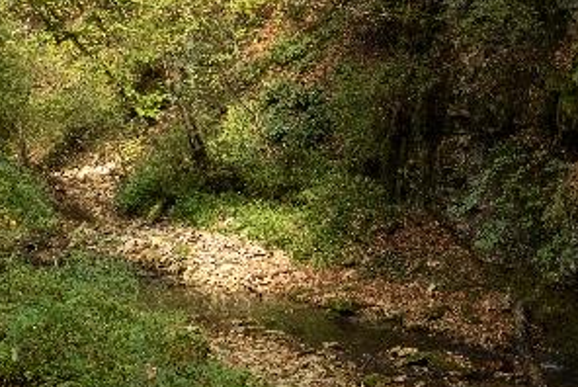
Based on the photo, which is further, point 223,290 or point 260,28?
point 260,28

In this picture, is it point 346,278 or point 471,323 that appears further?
point 346,278

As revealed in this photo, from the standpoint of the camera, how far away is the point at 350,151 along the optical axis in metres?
19.6

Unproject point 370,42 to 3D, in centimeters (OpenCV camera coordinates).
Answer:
(191, -356, 2063)

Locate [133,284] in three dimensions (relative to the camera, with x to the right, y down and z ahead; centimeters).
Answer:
(-208, 121, 1185)

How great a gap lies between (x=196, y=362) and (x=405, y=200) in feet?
31.2

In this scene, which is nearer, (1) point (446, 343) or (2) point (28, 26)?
(1) point (446, 343)

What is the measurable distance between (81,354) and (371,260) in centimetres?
929

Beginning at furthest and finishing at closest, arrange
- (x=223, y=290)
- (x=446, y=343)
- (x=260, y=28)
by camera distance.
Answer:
(x=260, y=28) → (x=223, y=290) → (x=446, y=343)

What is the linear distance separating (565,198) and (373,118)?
615 centimetres

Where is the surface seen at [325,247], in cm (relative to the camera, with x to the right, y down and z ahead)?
(75, 111, 1821)

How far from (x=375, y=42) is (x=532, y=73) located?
18.8 ft

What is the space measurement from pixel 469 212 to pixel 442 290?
1.97 m

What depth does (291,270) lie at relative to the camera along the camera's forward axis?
703 inches

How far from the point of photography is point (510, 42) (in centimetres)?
1565

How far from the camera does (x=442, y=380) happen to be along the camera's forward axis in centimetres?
1223

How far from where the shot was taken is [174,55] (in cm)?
2151

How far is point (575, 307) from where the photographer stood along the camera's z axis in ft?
44.2

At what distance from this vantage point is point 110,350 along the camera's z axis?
9.21m

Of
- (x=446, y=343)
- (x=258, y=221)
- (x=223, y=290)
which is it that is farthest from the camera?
(x=258, y=221)

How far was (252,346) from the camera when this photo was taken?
1347cm

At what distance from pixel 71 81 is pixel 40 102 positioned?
7.08 ft

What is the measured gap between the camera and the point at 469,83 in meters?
16.6
